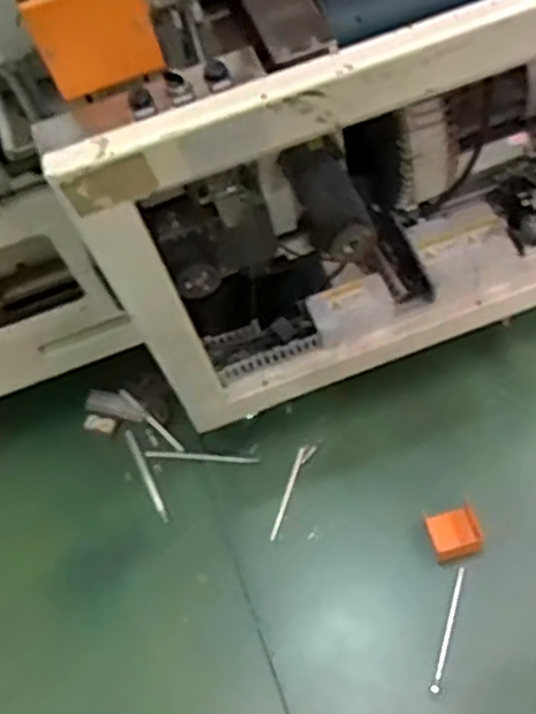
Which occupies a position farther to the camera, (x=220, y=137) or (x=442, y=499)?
(x=442, y=499)

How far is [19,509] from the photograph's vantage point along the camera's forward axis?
67.76 inches

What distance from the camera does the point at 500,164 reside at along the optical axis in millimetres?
1590

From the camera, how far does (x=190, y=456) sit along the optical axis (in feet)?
5.42

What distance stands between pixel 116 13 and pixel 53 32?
0.246 ft

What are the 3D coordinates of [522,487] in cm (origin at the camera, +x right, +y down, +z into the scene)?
(53.1, 27.2, 148.6)

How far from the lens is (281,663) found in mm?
1398

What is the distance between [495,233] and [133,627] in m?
1.11

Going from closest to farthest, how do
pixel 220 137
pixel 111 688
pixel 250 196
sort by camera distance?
pixel 220 137
pixel 250 196
pixel 111 688

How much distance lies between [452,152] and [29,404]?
109.0cm

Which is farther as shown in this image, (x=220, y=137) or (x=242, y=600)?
(x=242, y=600)

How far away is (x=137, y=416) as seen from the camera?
1721 mm

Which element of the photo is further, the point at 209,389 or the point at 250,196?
the point at 209,389

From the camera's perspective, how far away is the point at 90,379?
176.2 centimetres

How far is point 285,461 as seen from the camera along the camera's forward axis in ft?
5.26

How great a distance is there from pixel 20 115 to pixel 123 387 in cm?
76.9

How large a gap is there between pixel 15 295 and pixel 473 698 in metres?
1.24

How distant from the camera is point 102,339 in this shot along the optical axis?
1646 mm

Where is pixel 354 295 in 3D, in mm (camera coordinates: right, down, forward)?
(172, -120, 1477)

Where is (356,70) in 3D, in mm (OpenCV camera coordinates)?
(111, -348, 944)

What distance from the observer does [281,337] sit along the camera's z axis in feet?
4.86

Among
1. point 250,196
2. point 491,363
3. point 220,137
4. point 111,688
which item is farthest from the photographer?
point 491,363

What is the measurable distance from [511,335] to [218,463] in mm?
705
